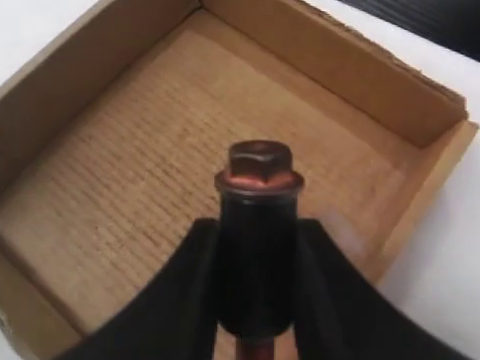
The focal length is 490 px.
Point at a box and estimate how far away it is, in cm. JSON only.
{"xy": [327, 53], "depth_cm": 21.9}
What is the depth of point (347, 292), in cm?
8.4
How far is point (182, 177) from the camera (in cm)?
22.6
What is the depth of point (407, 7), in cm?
26.7
